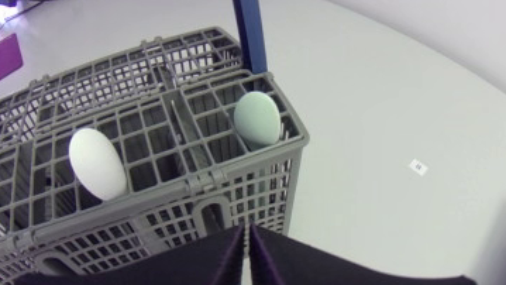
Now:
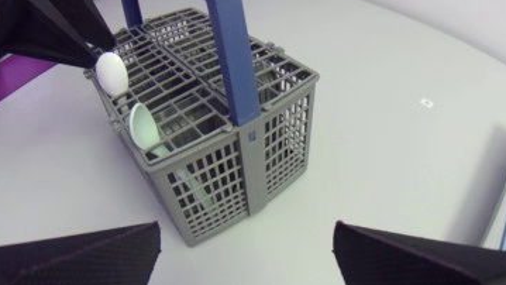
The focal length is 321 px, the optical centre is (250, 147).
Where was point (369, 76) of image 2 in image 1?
[349, 123]
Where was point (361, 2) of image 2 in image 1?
[353, 13]
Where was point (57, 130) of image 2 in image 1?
out of view
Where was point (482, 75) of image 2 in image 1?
[495, 121]
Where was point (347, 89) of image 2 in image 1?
[314, 143]
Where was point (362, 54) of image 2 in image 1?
[344, 88]
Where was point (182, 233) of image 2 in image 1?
out of view
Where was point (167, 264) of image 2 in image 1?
out of view
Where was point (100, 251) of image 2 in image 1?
on the gripper
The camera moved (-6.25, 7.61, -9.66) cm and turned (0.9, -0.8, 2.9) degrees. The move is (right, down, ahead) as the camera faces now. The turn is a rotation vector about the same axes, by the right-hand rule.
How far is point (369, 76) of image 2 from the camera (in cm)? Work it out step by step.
In image 1: (349, 123)
Lens distortion: too large to triangulate
Depth by eye ≈ 43.9 cm
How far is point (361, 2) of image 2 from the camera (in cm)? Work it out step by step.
In image 1: (353, 13)
Lens distortion: too large to triangulate
Depth by eye ≈ 64.3 cm
